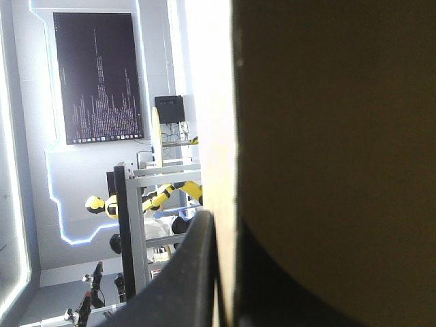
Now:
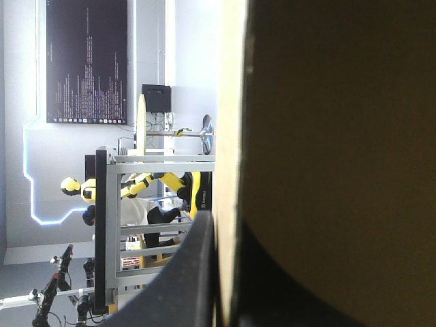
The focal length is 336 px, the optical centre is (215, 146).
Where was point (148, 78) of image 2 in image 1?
[160, 90]
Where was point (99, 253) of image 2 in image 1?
[127, 268]
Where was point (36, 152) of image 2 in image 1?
[60, 174]
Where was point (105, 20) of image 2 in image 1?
[113, 39]
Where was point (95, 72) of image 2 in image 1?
[107, 90]
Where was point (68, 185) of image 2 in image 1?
[92, 203]
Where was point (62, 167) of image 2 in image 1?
[85, 186]
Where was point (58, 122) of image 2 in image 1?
[77, 143]
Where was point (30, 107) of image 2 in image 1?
[50, 132]
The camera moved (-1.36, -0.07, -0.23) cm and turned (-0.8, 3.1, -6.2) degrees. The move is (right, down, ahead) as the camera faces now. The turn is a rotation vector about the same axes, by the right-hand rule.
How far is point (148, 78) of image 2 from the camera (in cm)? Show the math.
Same point in image 1: (160, 90)
Lens distortion: small
With the camera's turn undone = (160, 90) rotated by (0.8, -3.1, 6.2) degrees = (148, 78)
Shift in x = 148 - 148 = 0 px, too small to triangulate
Estimated depth: about 345.2 cm
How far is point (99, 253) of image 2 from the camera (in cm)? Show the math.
Same point in image 1: (127, 268)
Lens distortion: small
With the camera's turn undone = (127, 268) rotated by (0.8, -3.1, 6.2) degrees = (95, 253)
Shift in x = 95 - 99 = -4 px, too small to triangulate
Estimated depth: about 119.3 cm
